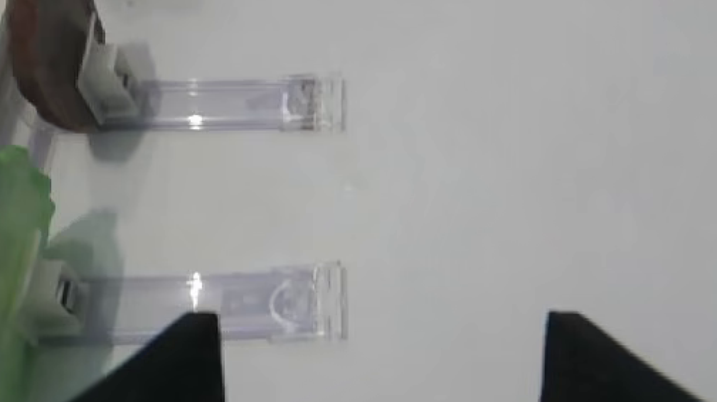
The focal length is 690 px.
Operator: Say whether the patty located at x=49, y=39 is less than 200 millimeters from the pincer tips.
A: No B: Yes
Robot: A: No
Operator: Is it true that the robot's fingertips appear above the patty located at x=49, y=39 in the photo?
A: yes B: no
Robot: B: no
